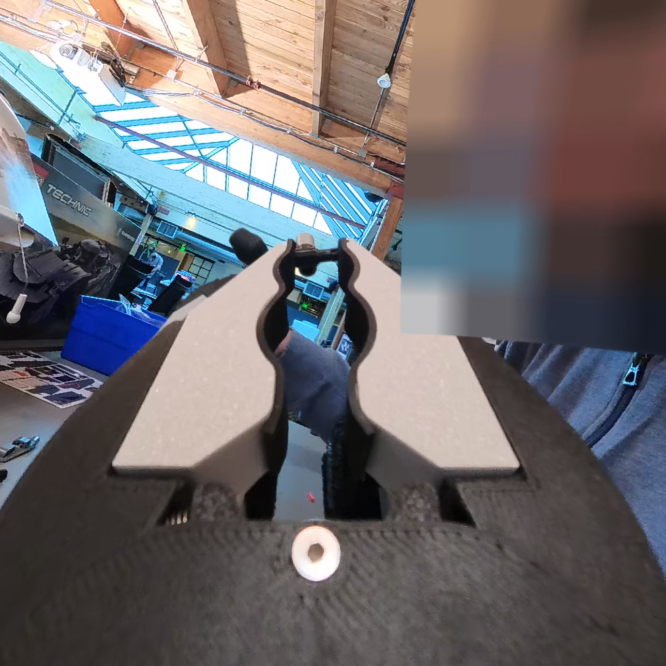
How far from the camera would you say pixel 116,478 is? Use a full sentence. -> The z-distance from the camera to pixel 116,478 is 0.06 m.
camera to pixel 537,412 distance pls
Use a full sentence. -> Pixel 537,412 has a depth from the camera of 0.08 m.
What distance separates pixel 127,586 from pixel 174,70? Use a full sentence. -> The actual distance between pixel 127,586 and pixel 174,70 is close to 5.64 m.
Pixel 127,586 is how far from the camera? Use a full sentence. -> Measured from the camera, pixel 127,586 is 0.05 m away.
